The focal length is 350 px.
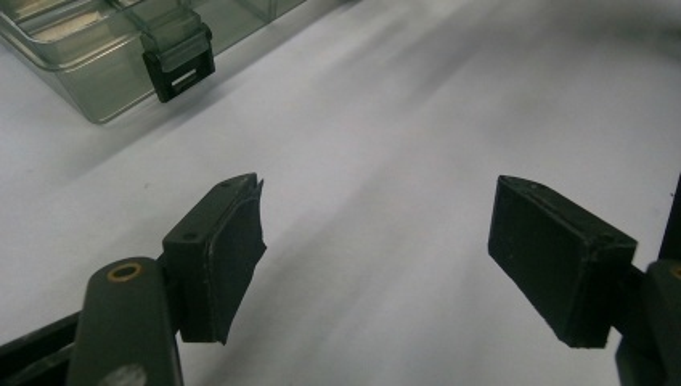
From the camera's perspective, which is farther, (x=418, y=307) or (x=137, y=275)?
(x=418, y=307)

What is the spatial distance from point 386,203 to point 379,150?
1.06 inches

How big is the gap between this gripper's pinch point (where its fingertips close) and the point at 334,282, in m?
0.039

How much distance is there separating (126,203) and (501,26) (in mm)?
240

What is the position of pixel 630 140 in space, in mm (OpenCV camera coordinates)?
(171, -31, 204)

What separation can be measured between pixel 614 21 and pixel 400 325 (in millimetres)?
287

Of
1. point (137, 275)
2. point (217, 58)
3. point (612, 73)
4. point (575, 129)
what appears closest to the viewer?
point (137, 275)

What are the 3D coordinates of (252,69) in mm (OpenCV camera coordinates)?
(-42, -60, 168)

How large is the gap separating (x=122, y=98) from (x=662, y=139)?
29.1 cm

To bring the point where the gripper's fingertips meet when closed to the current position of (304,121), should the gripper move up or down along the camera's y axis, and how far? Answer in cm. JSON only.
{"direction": "up", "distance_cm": 3.5}

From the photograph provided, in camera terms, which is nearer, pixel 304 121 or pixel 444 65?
pixel 304 121

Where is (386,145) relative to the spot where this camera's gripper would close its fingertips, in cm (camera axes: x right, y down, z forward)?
(1.2, -2.4, 5.3)

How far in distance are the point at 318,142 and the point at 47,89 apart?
0.114m

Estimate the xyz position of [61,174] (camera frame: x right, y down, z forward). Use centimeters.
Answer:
(-10.4, -0.7, 12.9)

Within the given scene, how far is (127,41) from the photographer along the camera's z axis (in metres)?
0.121

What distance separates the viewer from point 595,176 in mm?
186

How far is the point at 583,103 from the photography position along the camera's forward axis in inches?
8.27

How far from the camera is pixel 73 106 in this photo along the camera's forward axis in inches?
5.40

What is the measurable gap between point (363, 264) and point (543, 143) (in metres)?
0.126

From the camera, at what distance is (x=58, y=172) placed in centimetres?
12.9

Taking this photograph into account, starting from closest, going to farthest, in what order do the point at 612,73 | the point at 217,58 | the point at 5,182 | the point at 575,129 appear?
the point at 5,182, the point at 217,58, the point at 575,129, the point at 612,73

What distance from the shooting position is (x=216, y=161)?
14.3 cm

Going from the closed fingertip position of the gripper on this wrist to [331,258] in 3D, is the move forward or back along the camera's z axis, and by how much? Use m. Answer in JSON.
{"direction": "forward", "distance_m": 0.023}

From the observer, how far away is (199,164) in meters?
0.141

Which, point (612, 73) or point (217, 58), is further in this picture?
point (612, 73)

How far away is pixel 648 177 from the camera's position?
193mm

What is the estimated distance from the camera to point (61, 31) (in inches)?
6.26
